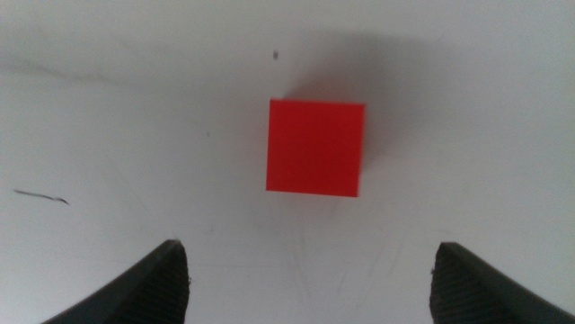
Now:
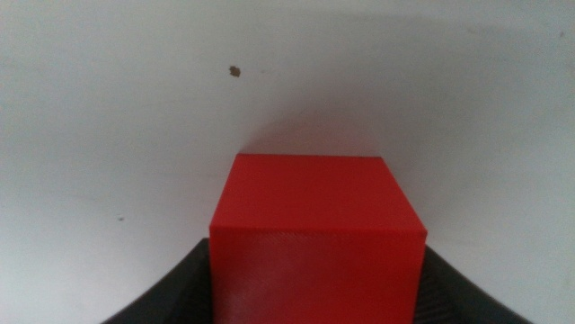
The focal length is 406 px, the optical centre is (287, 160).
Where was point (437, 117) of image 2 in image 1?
[388, 83]
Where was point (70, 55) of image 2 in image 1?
[191, 40]
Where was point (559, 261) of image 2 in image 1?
[469, 182]
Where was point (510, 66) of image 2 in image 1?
[427, 56]
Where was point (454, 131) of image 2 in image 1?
[398, 92]
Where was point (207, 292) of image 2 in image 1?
on the gripper
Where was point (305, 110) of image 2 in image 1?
[314, 75]
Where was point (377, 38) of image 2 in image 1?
[354, 37]
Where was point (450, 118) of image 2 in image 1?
[395, 84]
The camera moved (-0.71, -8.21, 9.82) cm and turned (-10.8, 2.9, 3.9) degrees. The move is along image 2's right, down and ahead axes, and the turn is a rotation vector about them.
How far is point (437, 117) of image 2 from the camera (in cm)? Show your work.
Same point in image 1: (388, 83)
Lens distortion: small
Corrected for the turn = (388, 83) rotated by (10.8, -2.9, -3.9) degrees = (363, -5)
Shift in y = -5 − 117 = -122 px
Pixels from centre = -5 − 160 = -165 px
Depth = (focal length × move down − pixels from centre × move ahead) ÷ shift = (406 × (-8.21) − (-165) × 9.82) ÷ (-122) = (-3333.26 − (-1620.3)) ÷ (-122) = -1712.96 ÷ (-122) = 14.0 cm
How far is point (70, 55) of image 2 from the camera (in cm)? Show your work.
Same point in image 1: (191, 40)
Lens distortion: small
Corrected for the turn = (191, 40) rotated by (10.8, -2.9, -3.9) degrees = (149, -43)
Shift in y = -43 − 55 = -98 px
Pixels from centre = -43 − 160 = -203 px
Depth = (focal length × move down − pixels from centre × move ahead) ÷ shift = (406 × (-8.21) − (-203) × 9.82) ÷ (-98) = (-3333.26 − (-1993.46)) ÷ (-98) = -1339.8 ÷ (-98) = 13.7 cm
